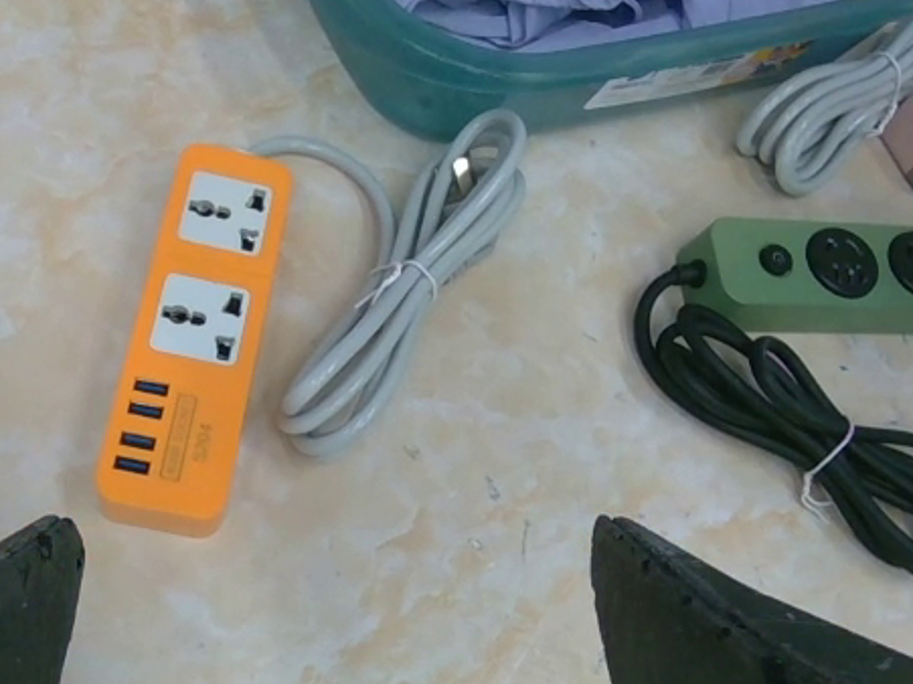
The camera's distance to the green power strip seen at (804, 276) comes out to 40.2 centimeters.
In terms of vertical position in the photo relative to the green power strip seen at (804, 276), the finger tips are further down.
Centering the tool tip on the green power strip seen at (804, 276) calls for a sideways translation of 21.7 centimeters right.
